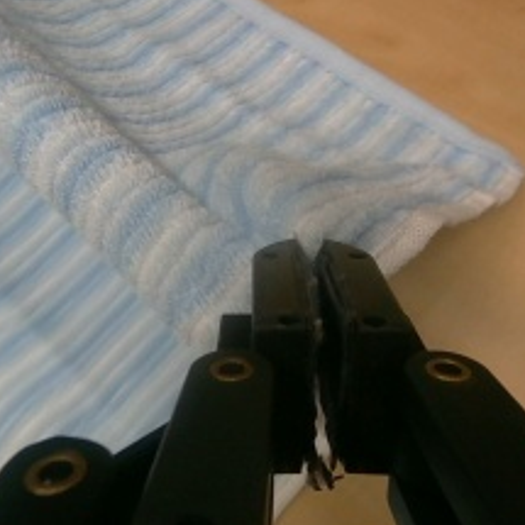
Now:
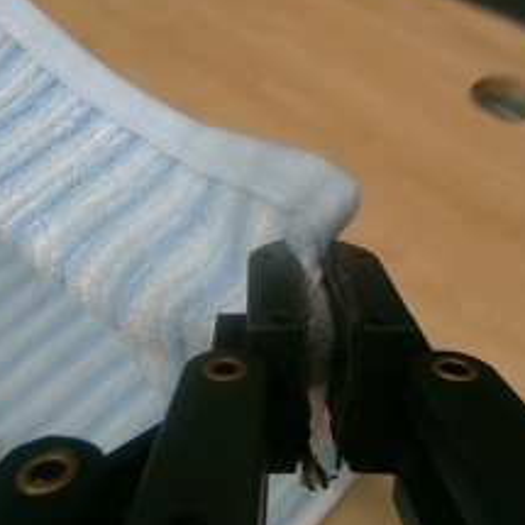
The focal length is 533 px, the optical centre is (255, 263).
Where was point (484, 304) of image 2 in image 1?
[509, 76]
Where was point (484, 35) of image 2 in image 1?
out of view
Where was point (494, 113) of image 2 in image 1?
out of view
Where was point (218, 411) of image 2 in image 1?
on the gripper
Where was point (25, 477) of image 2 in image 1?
on the gripper
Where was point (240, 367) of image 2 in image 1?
on the gripper
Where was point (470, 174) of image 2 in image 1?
out of view
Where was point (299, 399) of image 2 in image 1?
on the gripper
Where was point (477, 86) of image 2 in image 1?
out of view
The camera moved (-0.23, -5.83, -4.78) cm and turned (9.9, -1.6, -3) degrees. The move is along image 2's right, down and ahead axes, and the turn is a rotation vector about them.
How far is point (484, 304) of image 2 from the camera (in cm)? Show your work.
In image 1: (509, 76)
Lens distortion: small
Without the rotation = (509, 76) rotated by (-9.9, 1.6, 3) degrees = (523, 186)
Parallax in y = 186 - 304 = -118 px
Pixels from centre = 186 - 263 = -77 px
Depth = (focal length * move down - pixels from centre * move ahead) / parallax = (533 * (-5.83) - (-77) * (-4.78)) / (-118) = (-3107.39 - 368.06) / (-118) = -3475.45 / (-118) = 29.5 cm
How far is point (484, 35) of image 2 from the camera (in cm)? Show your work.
In image 1: out of view, so can't triangulate
Depth by eye ≈ 42.5 cm
